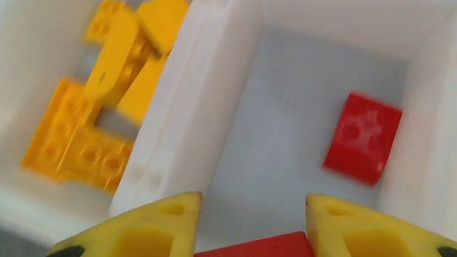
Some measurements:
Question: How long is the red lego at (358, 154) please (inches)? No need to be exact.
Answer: I make the red lego at (358, 154) about 2 inches.

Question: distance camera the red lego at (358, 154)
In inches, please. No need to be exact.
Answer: The depth is 8 inches.

